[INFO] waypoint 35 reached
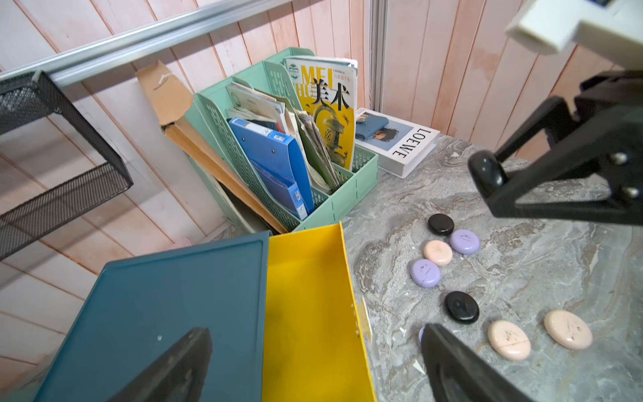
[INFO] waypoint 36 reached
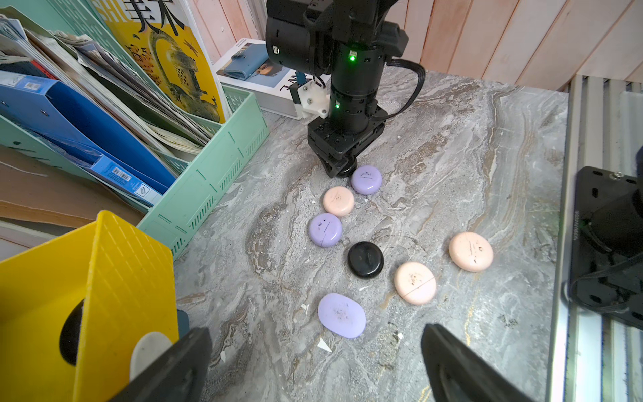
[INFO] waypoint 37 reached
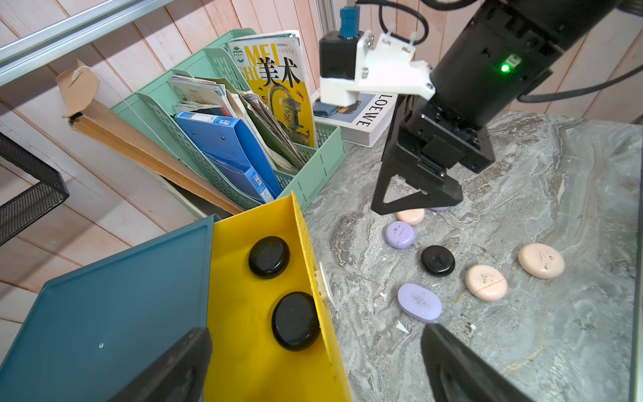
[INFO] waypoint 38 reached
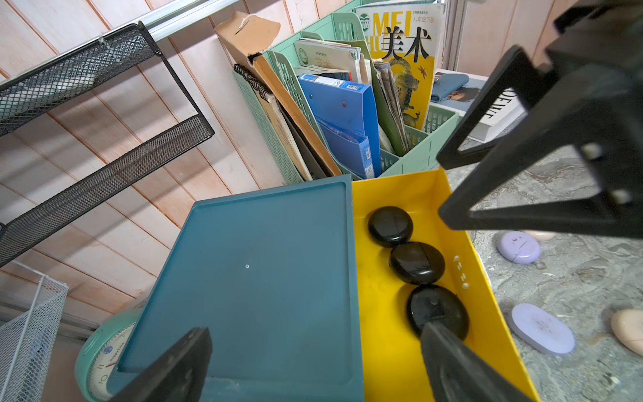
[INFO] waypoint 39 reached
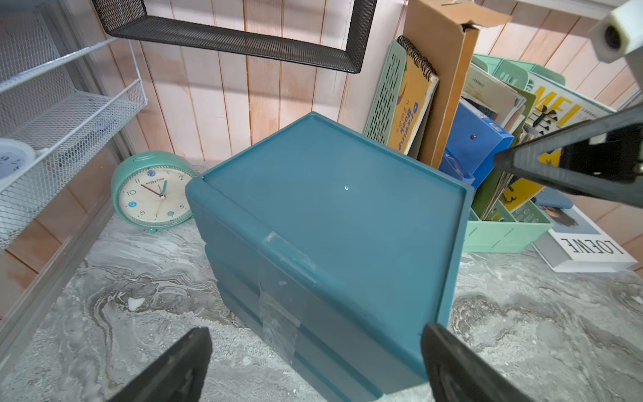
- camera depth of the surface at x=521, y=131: 13 in
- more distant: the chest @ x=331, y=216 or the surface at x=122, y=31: The surface at x=122, y=31
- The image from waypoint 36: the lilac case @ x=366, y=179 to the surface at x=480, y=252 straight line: 7 in
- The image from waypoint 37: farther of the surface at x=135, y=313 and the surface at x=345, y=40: The surface at x=135, y=313
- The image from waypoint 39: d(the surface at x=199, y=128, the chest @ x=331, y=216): 18 in
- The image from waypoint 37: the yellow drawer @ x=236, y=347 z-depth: 9 in
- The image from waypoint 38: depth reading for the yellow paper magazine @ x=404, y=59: 18 in
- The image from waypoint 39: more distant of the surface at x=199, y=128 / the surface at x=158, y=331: The surface at x=199, y=128
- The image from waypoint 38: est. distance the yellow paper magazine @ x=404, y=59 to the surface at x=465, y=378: 21 in
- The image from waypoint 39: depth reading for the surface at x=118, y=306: 12 in
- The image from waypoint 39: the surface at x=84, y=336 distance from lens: 11 in
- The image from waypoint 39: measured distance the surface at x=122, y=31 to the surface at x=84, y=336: 14 in
